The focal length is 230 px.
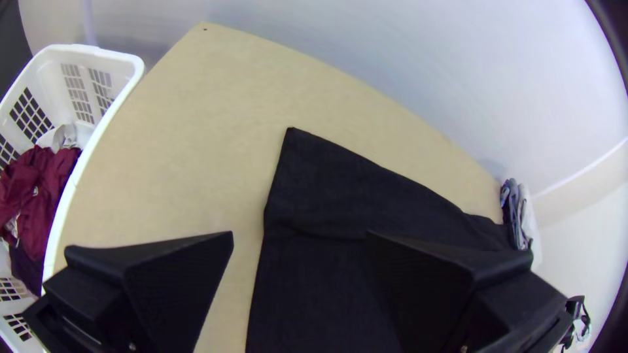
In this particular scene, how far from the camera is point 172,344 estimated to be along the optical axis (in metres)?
0.052

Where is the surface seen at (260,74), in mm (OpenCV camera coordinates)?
(-58, -164, 316)

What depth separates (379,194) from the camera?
0.985ft

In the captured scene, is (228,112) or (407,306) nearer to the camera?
(407,306)

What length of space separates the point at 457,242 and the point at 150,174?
1.595 ft

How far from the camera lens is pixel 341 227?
0.852 ft

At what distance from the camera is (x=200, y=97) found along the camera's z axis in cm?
26.6

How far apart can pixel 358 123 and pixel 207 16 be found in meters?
0.393

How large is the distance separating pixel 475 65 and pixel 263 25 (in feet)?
1.559

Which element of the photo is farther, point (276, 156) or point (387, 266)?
point (276, 156)

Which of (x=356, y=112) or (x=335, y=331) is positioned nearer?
(x=335, y=331)

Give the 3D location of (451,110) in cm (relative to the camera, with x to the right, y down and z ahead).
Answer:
(40.2, -18.5, 47.1)

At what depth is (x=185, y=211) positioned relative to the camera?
0.212 meters

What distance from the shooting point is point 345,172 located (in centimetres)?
29.0

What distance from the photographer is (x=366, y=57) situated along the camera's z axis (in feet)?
1.364

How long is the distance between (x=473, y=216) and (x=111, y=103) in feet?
2.607

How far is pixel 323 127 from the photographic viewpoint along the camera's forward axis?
318 millimetres

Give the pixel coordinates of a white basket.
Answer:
[89, 146]

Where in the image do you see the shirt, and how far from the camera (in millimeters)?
(320,287), 230 millimeters
